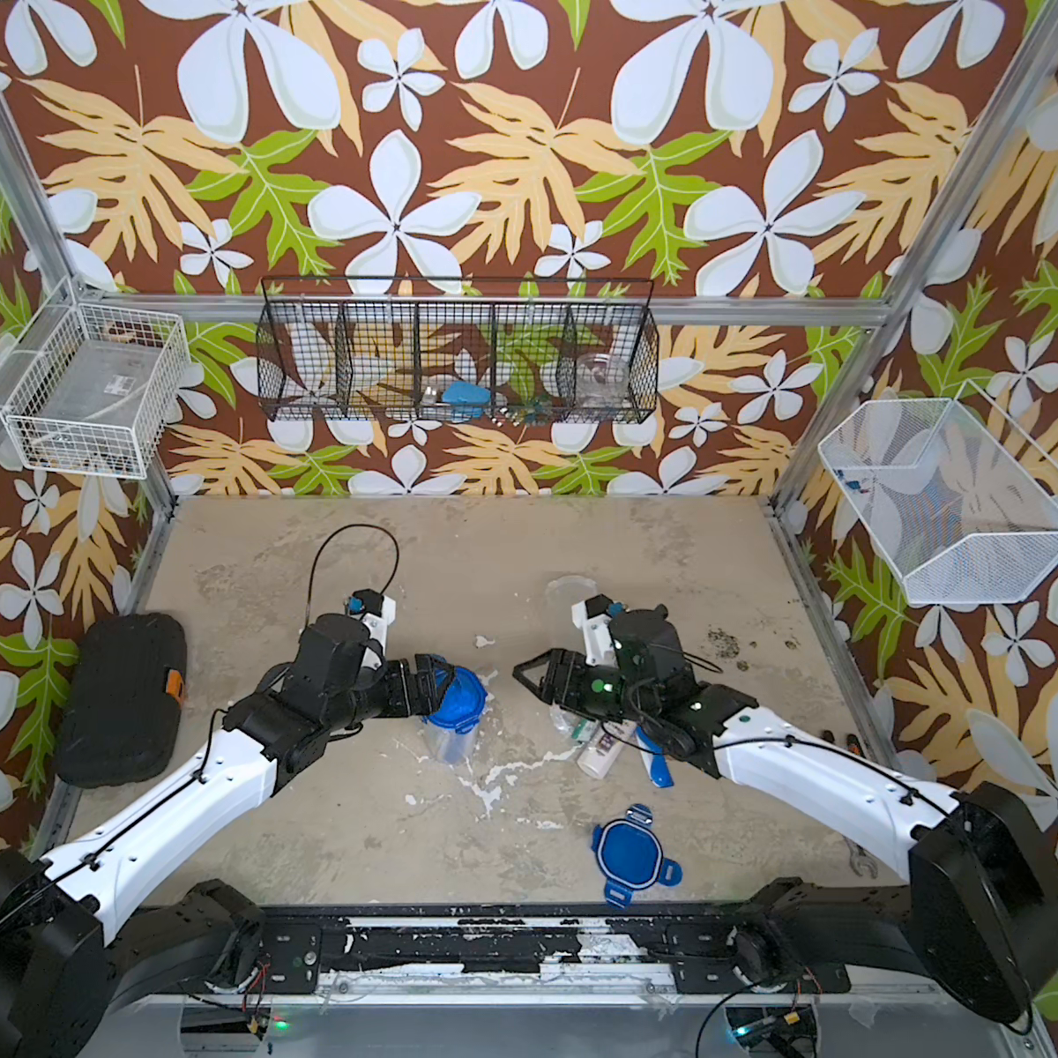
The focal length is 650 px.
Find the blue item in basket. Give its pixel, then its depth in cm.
(466, 396), 96.0 cm
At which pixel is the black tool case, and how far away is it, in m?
(125, 697), 0.900 m
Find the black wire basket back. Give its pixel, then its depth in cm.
(376, 348), 101.6 cm
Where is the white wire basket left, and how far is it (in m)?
(88, 389), 0.868 m
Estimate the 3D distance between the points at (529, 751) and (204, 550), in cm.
67.2
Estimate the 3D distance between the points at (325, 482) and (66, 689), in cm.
56.3
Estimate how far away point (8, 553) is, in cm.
82.3
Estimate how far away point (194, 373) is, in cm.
105.7
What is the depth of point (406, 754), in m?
0.92
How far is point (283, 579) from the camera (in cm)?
111.4
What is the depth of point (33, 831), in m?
0.88
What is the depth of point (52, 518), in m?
0.92
